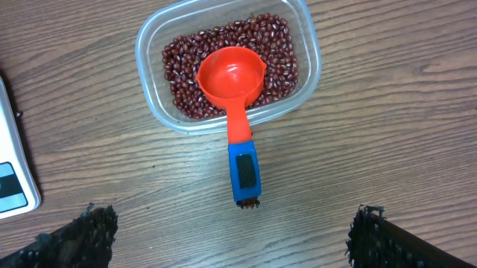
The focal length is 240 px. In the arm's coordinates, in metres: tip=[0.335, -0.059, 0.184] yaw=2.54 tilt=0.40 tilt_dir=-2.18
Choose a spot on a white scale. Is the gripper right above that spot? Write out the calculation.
White scale: at (20, 198)
Spot straight below the gripper: (237, 173)
Error right in the picture ≈ -0.251 m
Error up in the picture ≈ -0.048 m
Picture right, in the arm's axes = (cos(yaw), sin(yaw)) = (cos(2.54), sin(2.54)) = (-0.824, 0.566)
Picture up, in the arm's axes = (-sin(yaw), cos(yaw)) = (-0.566, -0.824)
Move = error right * picture right + error up * picture up = -0.251 * (-0.824, 0.566) + (-0.048) * (-0.566, -0.824) = (0.234, -0.103) m
New position = tip + move = (0.335, -0.059) + (0.234, -0.103) = (0.569, -0.162) m
Distance to move = sqrt(0.234^2 + (-0.103)^2) = 0.256 m
Lined up (within 0.02 m)? 0.256 >= 0.02, so no
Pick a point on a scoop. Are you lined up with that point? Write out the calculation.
Scoop: at (231, 74)
Spot straight below the gripper: (237, 173)
Error right in the picture ≈ -0.006 m
Error up in the picture ≈ 0.092 m
Picture right, in the arm's axes = (cos(yaw), sin(yaw)) = (cos(2.54), sin(2.54)) = (-0.824, 0.566)
Picture up, in the arm's axes = (-sin(yaw), cos(yaw)) = (-0.566, -0.824)
Move = error right * picture right + error up * picture up = -0.006 * (-0.824, 0.566) + 0.092 * (-0.566, -0.824) = (-0.047, -0.079) m
New position = tip + move = (0.335, -0.059) + (-0.047, -0.079) = (0.288, -0.138) m
Distance to move = sqrt((-0.047)^2 + (-0.079)^2) = 0.092 m
Lined up (within 0.02 m)? 0.092 >= 0.02, so no
